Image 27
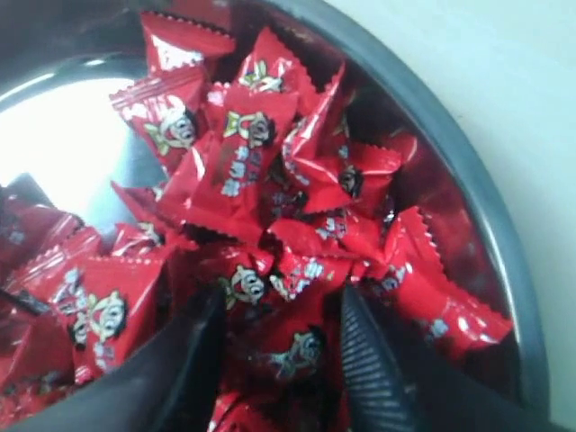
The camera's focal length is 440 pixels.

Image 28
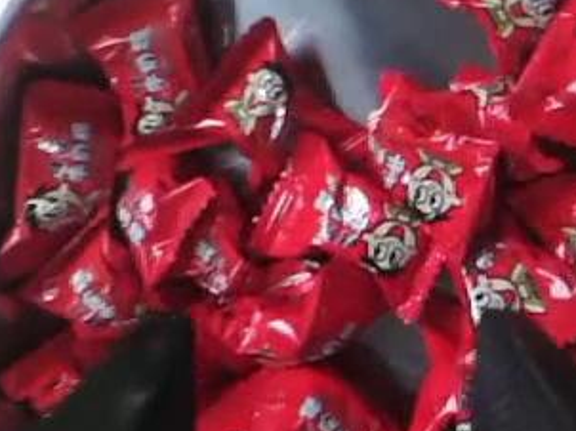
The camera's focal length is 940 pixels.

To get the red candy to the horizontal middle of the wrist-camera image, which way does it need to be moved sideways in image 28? right
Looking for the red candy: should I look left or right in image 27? left
